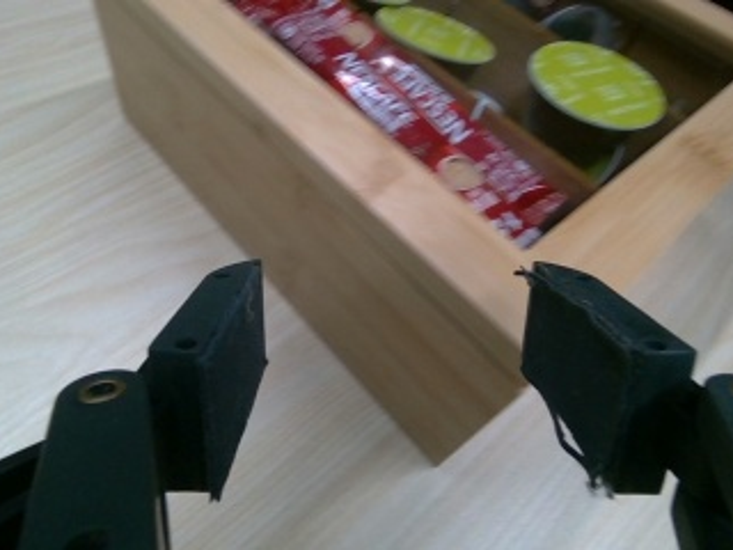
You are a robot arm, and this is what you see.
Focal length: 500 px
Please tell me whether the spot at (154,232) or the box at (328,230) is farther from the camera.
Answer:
spot at (154,232)
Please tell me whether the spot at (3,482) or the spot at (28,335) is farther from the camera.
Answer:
spot at (28,335)
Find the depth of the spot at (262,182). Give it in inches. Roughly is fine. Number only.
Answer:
7
